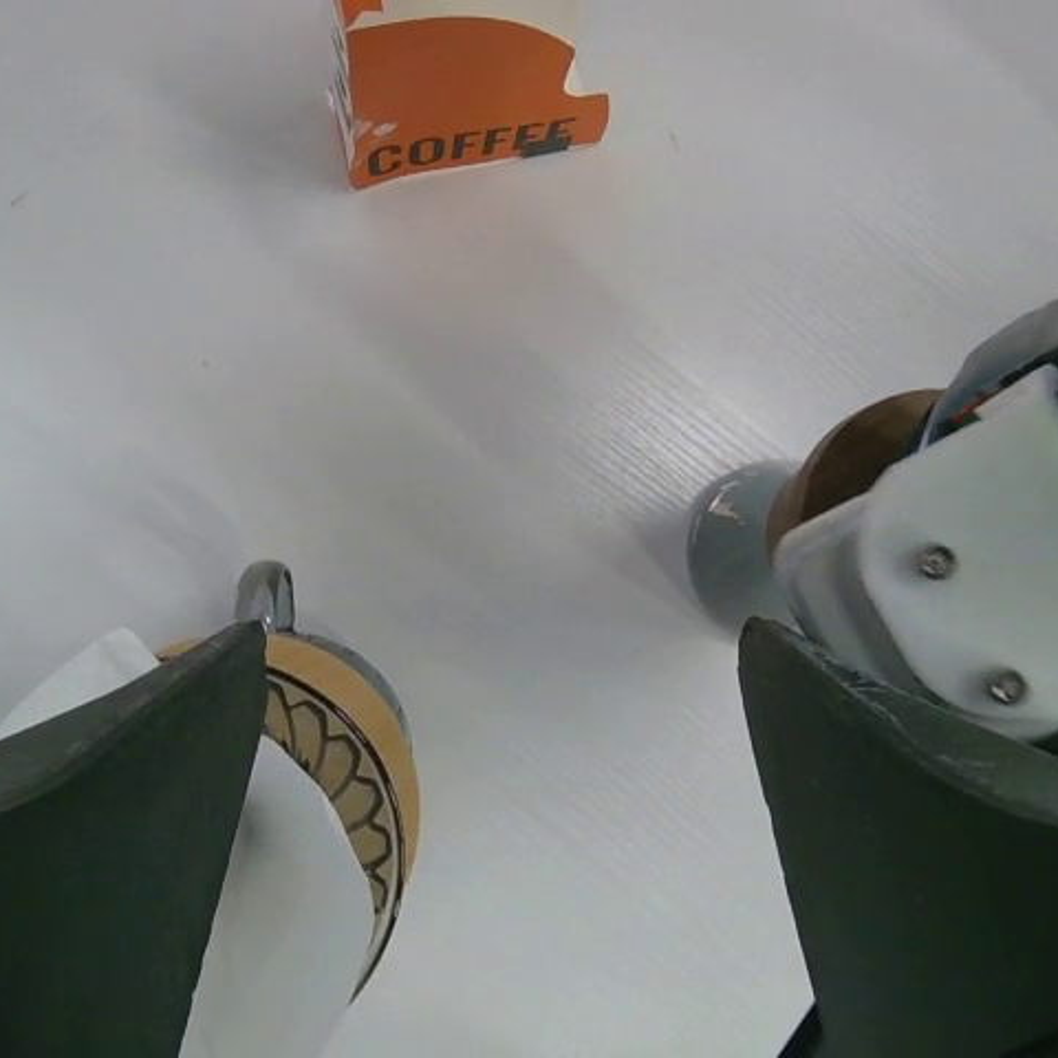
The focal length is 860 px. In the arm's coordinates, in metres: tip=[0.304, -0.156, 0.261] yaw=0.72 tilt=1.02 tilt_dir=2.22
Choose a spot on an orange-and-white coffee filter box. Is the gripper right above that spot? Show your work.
Orange-and-white coffee filter box: pixel (444, 82)
Going straight down, the gripper lands at: (450, 647)
Offset right in the image ≈ -0.005 m
Offset up in the image ≈ 0.221 m
Image right, in the arm's axes = (cos(yaw), sin(yaw)) = (cos(0.72), sin(0.72)) = (0.752, 0.659)
Image up, in the arm's axes = (-sin(yaw), cos(yaw)) = (-0.659, 0.752)
Move = offset right × image right + offset up × image up = -0.005 × (0.752, 0.659) + 0.221 × (-0.659, 0.752) = (-0.149, 0.163) m
New position = tip + move = (0.304, -0.156) + (-0.149, 0.163) = (0.155, 0.007) m
Distance to move = √((-0.149)² + 0.163²) = 0.221 m
Lined up (within 0.02 m)? 0.221 ≥ 0.02, so no
